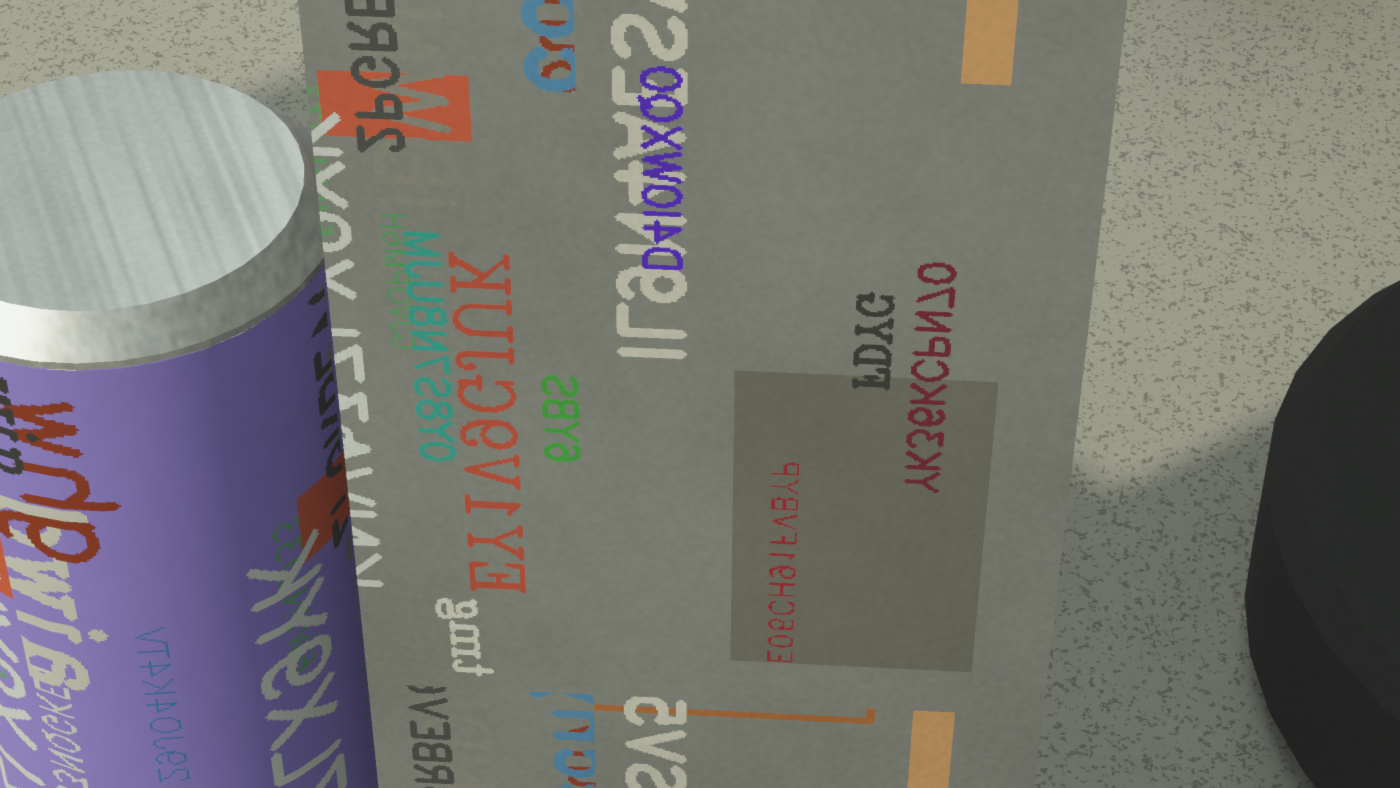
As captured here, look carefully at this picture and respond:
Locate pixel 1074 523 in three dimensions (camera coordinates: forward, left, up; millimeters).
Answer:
(491, -62, -21)

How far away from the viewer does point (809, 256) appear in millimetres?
280

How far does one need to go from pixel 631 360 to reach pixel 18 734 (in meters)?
0.122

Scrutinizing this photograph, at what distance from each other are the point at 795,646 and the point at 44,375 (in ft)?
0.285

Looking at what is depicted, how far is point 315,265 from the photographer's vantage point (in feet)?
1.099

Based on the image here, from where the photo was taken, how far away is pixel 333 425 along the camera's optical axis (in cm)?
35.1

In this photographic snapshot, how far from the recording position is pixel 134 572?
34.4cm

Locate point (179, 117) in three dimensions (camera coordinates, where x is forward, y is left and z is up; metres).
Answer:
(0.349, 0.061, 0.032)

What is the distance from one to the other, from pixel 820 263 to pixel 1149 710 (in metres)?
0.199

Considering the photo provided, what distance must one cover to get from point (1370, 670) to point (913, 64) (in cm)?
18.8

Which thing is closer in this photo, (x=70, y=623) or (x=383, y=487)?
(x=383, y=487)

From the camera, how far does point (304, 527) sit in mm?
353

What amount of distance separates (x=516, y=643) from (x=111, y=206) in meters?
0.070

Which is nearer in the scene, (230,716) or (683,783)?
(683,783)

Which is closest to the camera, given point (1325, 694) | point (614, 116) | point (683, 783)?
point (614, 116)

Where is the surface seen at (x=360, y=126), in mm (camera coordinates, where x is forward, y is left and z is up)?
(273, 31, 25)

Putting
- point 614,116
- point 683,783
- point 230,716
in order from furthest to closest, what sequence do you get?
1. point 230,716
2. point 683,783
3. point 614,116

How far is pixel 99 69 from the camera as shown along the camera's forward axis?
1.925 feet

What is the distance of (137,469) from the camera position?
33.3 centimetres

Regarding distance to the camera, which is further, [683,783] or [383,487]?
[683,783]

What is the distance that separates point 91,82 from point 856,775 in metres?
0.123

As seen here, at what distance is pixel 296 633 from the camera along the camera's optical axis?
14.24 inches

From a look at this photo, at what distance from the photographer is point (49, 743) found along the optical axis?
1.206 feet
